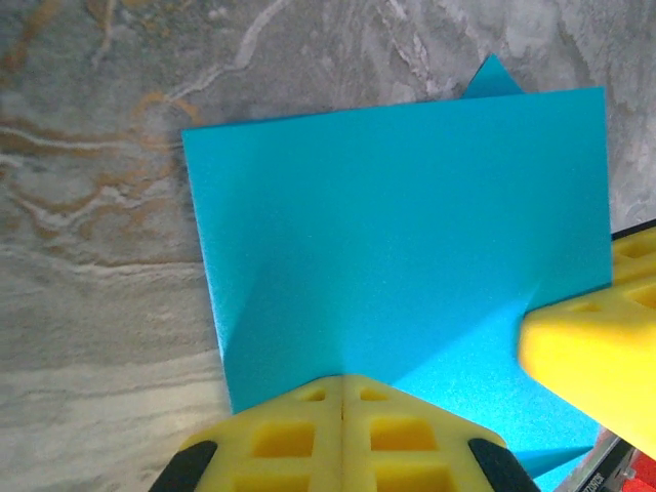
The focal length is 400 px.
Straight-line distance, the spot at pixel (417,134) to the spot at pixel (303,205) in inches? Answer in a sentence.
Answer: They're about 1.1 inches apart.
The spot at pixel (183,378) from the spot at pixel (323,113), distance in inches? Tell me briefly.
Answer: Just about 2.0 inches.
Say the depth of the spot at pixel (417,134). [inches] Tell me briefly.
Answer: 3.2 inches, roughly.
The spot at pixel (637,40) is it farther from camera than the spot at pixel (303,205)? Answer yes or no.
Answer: yes
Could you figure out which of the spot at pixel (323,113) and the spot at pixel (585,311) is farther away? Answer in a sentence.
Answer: The spot at pixel (585,311) is deeper.
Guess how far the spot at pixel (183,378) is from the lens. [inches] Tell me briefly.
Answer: Close to 2.7 inches.
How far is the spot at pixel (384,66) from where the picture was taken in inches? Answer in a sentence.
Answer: I'd estimate 3.0 inches.
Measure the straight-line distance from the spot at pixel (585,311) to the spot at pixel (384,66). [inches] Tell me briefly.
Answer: Approximately 2.8 inches.
